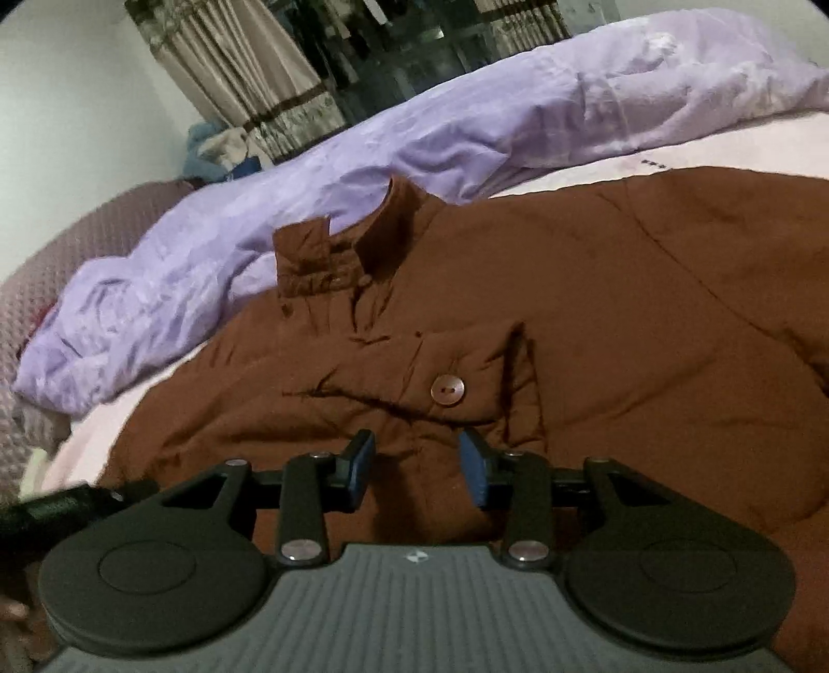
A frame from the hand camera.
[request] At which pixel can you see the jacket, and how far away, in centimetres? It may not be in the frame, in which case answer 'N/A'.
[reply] column 647, row 310, 15.2cm
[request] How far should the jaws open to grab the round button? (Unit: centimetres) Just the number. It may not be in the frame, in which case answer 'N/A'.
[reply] 1.6
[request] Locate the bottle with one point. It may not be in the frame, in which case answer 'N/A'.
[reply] N/A
